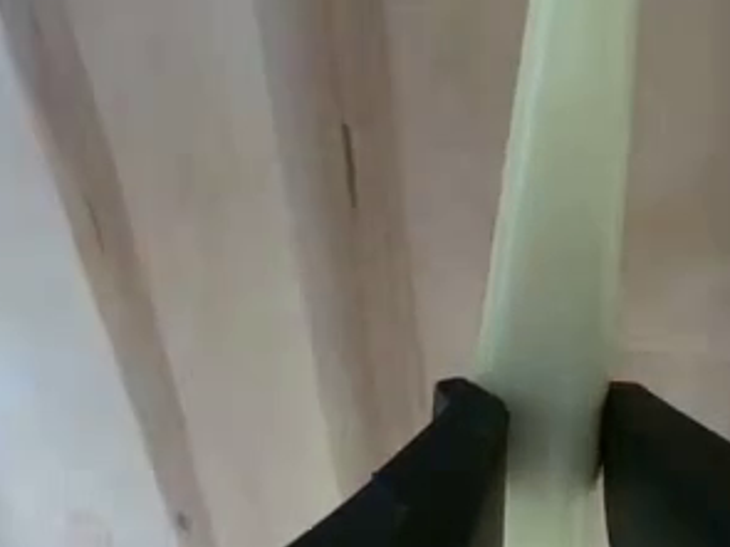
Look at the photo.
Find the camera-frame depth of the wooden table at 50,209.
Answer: Approximately 0.15 m
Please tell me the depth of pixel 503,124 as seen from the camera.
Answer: Approximately 0.11 m
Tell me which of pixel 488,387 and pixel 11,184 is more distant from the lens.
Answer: Pixel 11,184
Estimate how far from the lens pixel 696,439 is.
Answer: Approximately 0.08 m
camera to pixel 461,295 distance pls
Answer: Approximately 0.13 m
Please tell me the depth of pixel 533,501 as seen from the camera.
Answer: Approximately 0.10 m
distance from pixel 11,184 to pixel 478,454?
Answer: Approximately 0.11 m
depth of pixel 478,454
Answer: Approximately 0.08 m
